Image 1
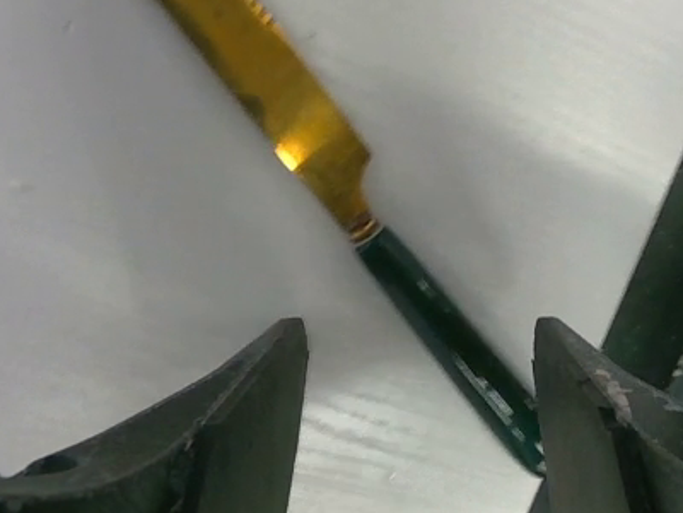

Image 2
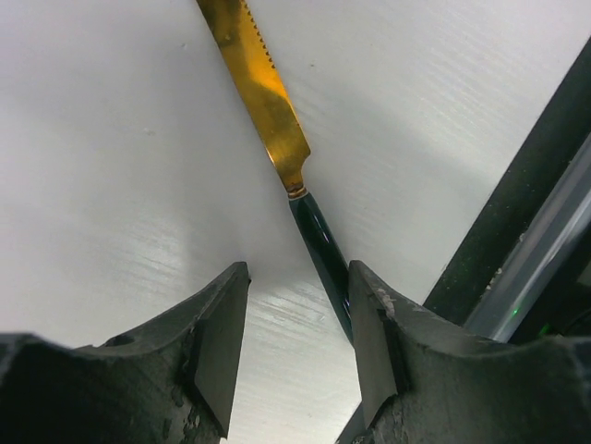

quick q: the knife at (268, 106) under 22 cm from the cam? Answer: yes
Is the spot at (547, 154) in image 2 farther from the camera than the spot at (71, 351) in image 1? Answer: yes
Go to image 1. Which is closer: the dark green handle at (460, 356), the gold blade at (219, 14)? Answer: gold blade
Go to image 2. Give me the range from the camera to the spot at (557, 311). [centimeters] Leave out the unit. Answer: 17.4
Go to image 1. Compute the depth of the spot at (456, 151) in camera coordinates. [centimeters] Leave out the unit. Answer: 14.8
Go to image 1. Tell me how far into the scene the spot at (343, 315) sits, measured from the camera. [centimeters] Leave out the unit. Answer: 15.2
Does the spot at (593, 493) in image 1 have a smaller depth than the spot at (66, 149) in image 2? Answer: yes
